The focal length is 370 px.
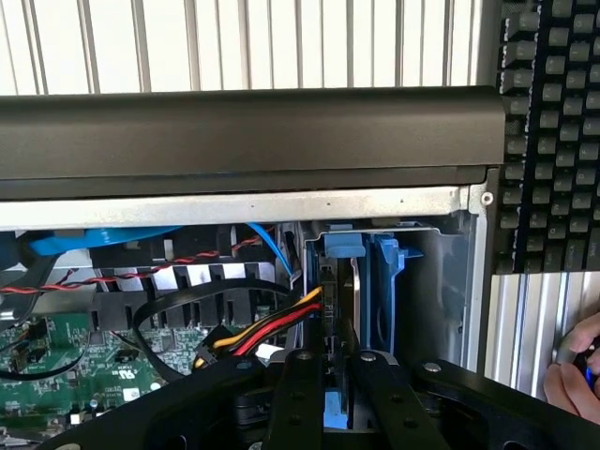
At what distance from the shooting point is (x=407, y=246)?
194 millimetres

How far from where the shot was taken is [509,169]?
28.0 cm

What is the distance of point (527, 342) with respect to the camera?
35.3 centimetres

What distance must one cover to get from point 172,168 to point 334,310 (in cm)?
9.0

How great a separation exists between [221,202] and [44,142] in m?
0.065

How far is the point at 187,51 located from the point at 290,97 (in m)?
0.199

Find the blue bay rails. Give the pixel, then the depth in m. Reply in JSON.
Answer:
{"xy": [386, 282], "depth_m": 0.191}

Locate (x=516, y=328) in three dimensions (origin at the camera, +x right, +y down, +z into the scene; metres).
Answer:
(0.207, 0.095, 0.349)

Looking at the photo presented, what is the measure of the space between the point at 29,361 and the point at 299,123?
0.315 metres

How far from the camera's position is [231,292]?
0.734 ft

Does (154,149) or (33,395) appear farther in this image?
(33,395)

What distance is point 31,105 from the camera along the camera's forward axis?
131 mm

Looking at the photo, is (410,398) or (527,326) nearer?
(410,398)

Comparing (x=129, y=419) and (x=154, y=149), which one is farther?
(x=154, y=149)

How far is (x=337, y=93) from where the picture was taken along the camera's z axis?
0.452 ft

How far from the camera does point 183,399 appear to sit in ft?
0.279

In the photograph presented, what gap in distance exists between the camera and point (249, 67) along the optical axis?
29.5 cm

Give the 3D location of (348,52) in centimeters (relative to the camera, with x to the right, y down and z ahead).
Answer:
(3.9, -14.3, 29.7)
